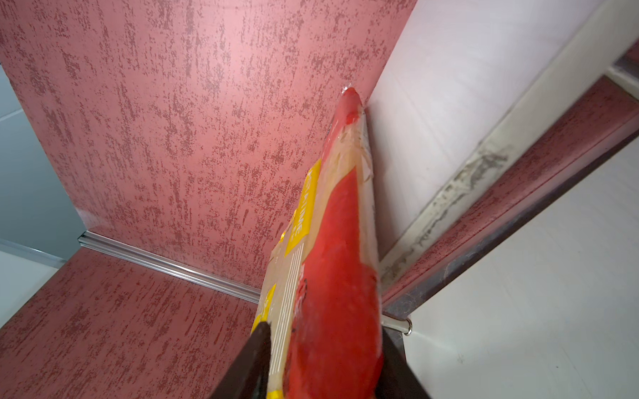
**Question:** Is the camera closer to the point at [469, 380] than to the point at [164, 390]? (Y/N)
**Answer:** Y

**Question:** what is distance of the point at [109, 247] to the camera
Give it in cm.
**Answer:** ~75.1 cm

**Question:** how far away is the point at [501, 128] from the camera in this shot
Give it in cm.
**Answer:** ~8.3 cm

**Question:** depth from camera for the point at [95, 241]
Give it in cm.
**Answer:** ~74.3 cm

